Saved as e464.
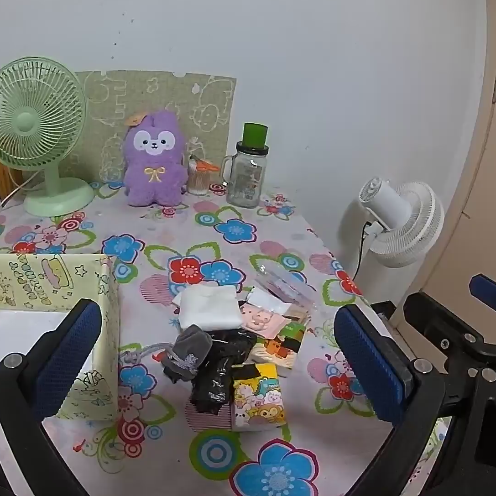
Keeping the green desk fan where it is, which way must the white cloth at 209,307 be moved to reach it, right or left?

left

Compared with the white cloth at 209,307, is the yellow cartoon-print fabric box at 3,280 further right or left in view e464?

left

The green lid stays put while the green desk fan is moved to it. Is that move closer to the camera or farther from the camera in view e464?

farther

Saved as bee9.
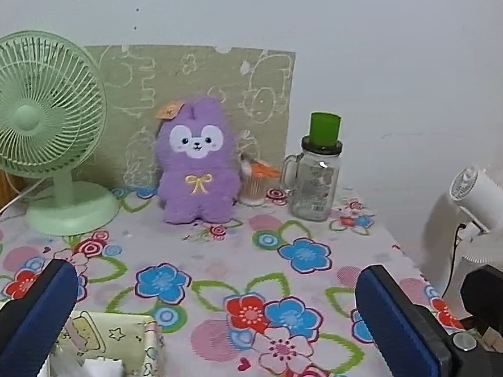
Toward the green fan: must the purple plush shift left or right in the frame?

left

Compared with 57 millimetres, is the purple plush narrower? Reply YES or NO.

NO

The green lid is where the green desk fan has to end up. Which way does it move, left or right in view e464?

right

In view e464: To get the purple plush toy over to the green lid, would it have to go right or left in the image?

right

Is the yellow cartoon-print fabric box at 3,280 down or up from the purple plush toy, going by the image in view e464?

down

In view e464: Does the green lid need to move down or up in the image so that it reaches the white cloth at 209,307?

down

